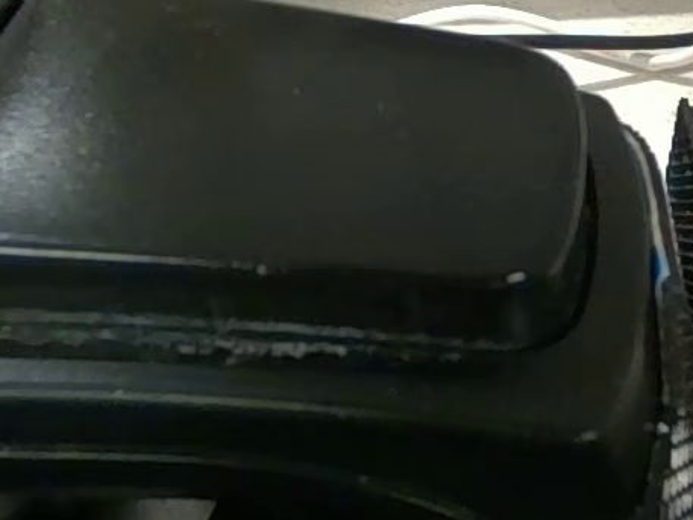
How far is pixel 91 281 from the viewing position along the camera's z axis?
0.184ft

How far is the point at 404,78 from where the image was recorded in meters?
0.07

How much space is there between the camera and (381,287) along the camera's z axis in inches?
2.19

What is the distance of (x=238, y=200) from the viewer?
0.06 m

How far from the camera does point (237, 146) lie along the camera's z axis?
6.2 centimetres

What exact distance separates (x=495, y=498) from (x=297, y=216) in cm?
2.0

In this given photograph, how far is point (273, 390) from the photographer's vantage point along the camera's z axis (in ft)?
0.18

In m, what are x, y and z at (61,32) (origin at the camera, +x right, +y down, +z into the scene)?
(-0.019, -0.016, 0.069)

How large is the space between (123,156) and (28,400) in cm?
1.5

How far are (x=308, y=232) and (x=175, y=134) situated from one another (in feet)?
0.04

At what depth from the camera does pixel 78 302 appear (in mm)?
57

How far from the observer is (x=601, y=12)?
0.51m

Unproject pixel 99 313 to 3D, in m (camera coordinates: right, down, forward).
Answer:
(-0.013, 0.003, 0.057)

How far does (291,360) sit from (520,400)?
1.3cm

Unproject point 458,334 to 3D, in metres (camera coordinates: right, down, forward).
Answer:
(0.007, 0.004, 0.057)

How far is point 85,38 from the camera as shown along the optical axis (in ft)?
0.23
